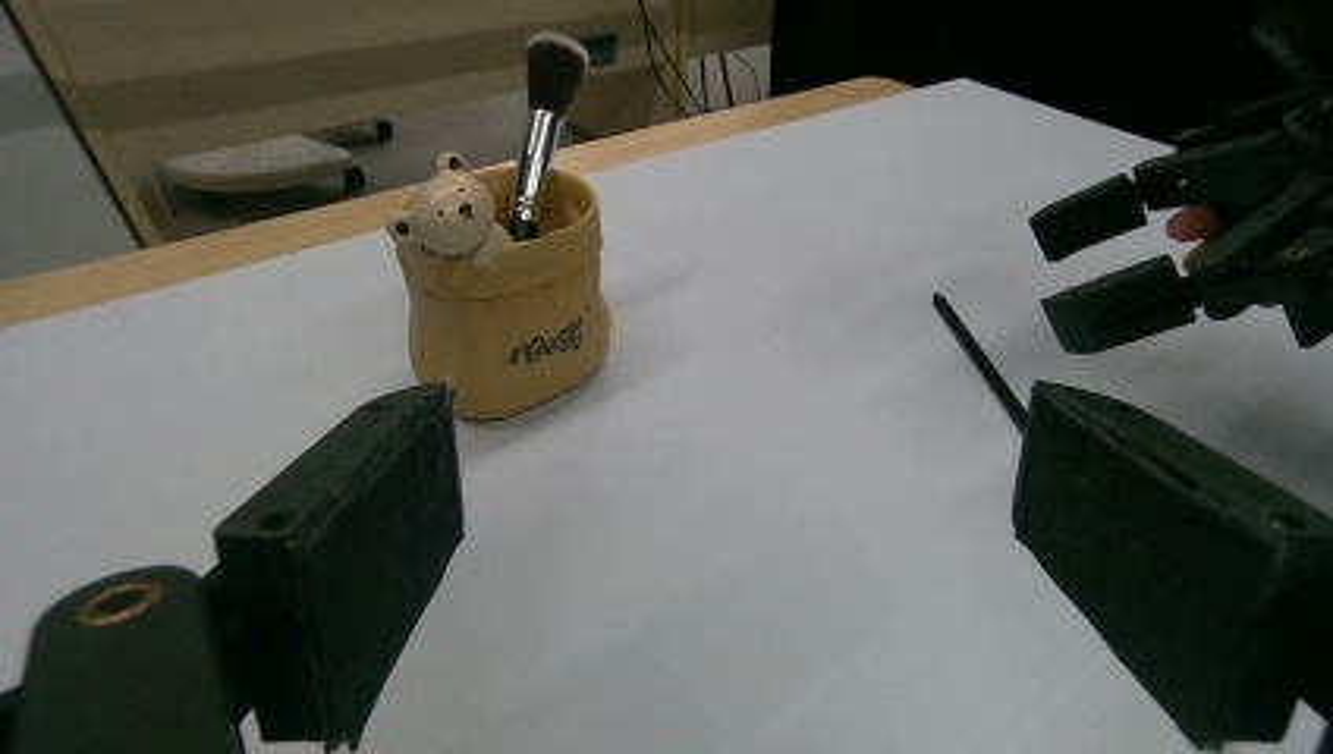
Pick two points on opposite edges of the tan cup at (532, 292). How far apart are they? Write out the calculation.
Actual size: about 7.1 cm
Edge pixels: (414, 309), (598, 284)
Size in the image = sqrt((598 - 414)^2 + (309 - 284)^2) = 186 px
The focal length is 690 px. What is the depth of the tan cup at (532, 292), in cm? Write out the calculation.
Distance = focal length * actual size / size in the image = 690 * 7.1 / 186 = 26.3 cm
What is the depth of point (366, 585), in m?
0.072
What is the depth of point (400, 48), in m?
1.321
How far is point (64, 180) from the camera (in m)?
1.108
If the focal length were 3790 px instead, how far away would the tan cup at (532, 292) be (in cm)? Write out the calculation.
Distance = focal length * actual size / size in the image = 3790 * 7.1 / 186 = 144.7 cm
